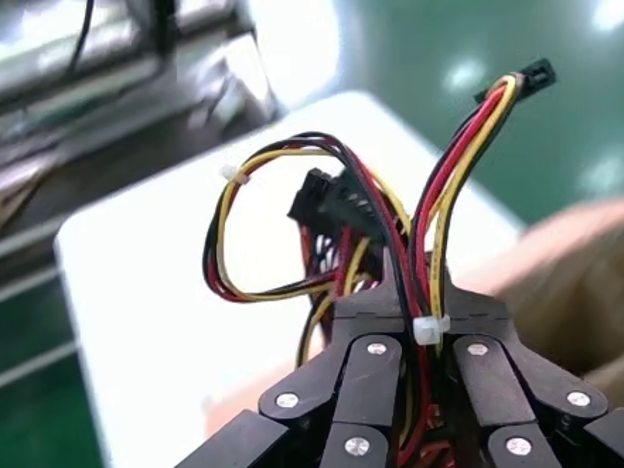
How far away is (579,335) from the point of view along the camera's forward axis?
0.44 meters

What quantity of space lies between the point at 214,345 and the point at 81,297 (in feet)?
0.83

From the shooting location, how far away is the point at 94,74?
137.3cm

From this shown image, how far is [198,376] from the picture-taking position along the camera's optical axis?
783 mm

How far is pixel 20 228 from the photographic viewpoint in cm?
164.6

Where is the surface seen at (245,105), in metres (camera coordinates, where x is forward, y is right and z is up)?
(1.804, -0.183, 0.364)

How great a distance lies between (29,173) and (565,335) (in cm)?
172.6

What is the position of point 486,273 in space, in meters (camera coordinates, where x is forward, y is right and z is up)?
(0.418, 0.121, -0.027)

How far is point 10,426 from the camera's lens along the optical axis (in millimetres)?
1822

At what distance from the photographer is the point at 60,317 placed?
2.06 m

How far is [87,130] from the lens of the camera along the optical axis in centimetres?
192.7

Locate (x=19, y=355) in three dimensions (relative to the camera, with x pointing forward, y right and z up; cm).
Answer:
(198.2, -89.8, -37.9)

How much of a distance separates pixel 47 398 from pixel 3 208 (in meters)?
0.57

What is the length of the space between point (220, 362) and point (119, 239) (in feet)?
1.10

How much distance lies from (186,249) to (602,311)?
677 mm

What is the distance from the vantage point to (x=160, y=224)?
1022 mm

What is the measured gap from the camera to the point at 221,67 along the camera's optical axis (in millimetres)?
1970

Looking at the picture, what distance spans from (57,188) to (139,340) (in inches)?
40.77
